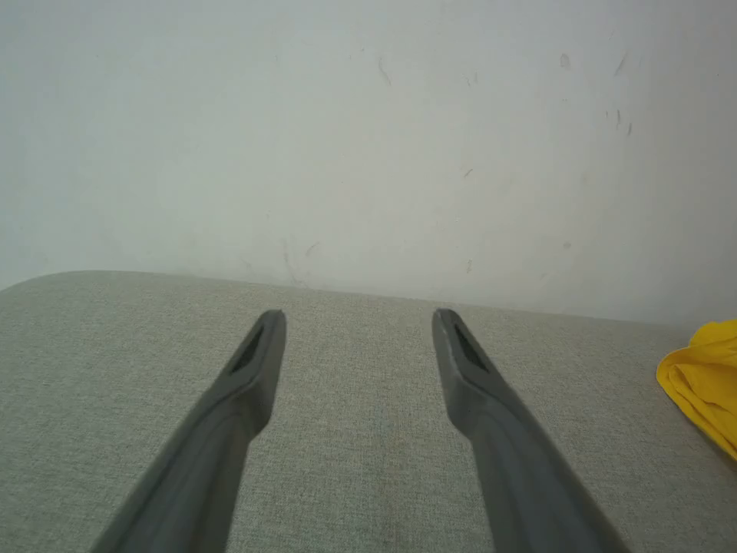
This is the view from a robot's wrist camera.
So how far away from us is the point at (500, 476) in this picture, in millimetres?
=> Estimated at 64 millimetres.
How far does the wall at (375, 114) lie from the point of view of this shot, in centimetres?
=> I'd estimate 44.3 centimetres.
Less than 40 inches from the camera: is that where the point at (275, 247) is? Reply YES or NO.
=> YES
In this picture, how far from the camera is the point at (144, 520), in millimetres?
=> Around 53 millimetres.
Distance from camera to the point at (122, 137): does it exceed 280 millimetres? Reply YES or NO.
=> YES
